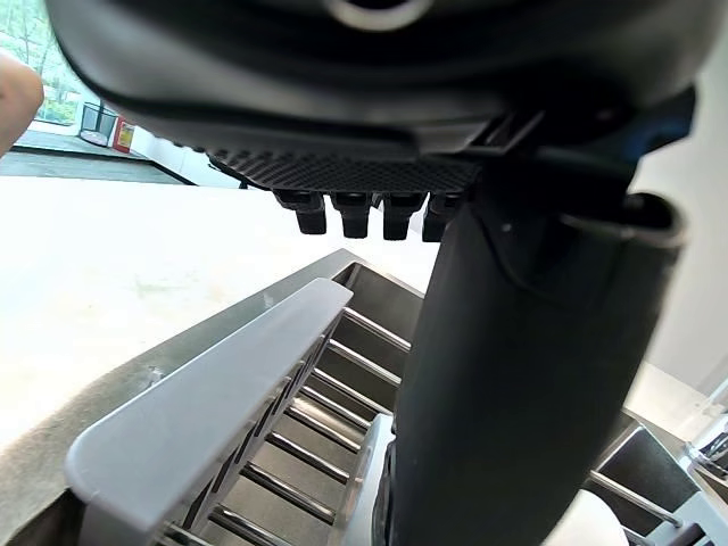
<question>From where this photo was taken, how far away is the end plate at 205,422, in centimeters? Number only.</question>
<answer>9.6</answer>
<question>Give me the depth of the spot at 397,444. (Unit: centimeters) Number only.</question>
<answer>7.2</answer>
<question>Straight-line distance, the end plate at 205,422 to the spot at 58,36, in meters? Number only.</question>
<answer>0.088</answer>
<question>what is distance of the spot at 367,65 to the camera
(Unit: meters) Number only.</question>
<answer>0.042</answer>
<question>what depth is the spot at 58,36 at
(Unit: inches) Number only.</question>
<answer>1.7</answer>
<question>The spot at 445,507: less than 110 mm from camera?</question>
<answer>Yes.</answer>
